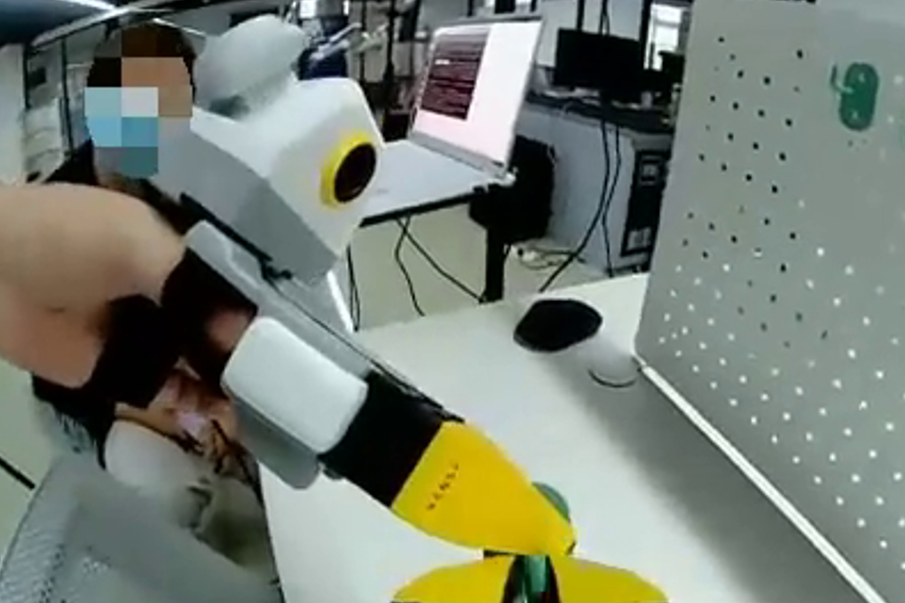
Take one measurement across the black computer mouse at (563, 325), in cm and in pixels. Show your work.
True size ≈ 9.5 cm
Edges: (516, 325), (599, 325)
Apparent size = 599 - 516 = 83 px
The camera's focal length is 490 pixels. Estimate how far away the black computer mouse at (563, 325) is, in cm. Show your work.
Depth = focal length * true size / apparent size = 490 * 9.5 / 83 = 56.1 cm
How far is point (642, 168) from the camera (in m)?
2.211
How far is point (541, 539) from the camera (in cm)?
11.7
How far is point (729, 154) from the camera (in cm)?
34.0
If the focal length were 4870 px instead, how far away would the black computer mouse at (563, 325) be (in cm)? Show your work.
Depth = focal length * true size / apparent size = 4870 * 9.5 / 83 = 557.4 cm
